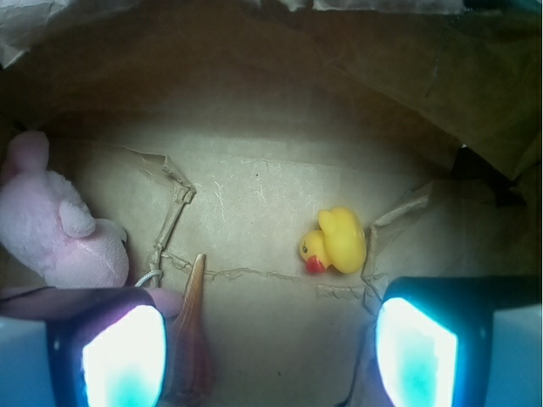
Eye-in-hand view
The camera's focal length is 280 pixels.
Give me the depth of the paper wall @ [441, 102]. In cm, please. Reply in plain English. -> The depth is 9.4 centimeters.
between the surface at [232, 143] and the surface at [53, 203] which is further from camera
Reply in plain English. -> The surface at [232, 143], by depth.
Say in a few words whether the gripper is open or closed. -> open
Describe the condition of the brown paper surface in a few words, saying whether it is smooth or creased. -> creased and wrinkled
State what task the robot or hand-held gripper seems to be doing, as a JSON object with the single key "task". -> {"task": "reaching into a paper bag to pick up a toy"}
